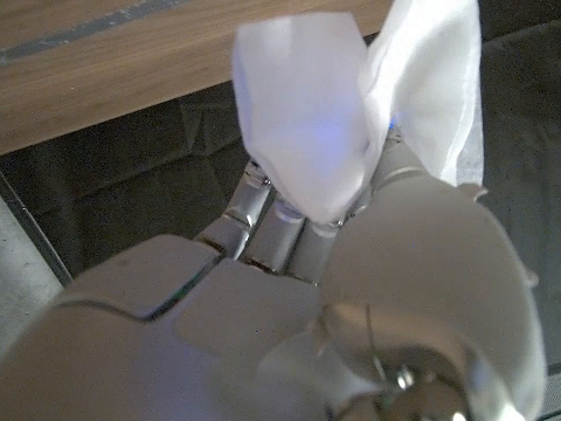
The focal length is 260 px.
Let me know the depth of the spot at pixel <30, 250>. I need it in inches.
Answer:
23.1 inches
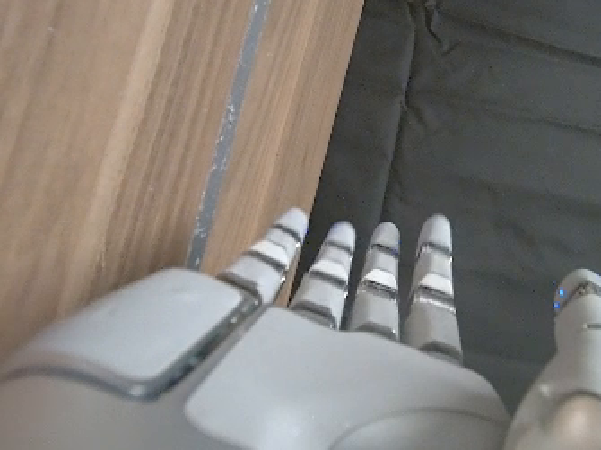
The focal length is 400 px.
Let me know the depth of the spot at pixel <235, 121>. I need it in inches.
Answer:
10.1 inches
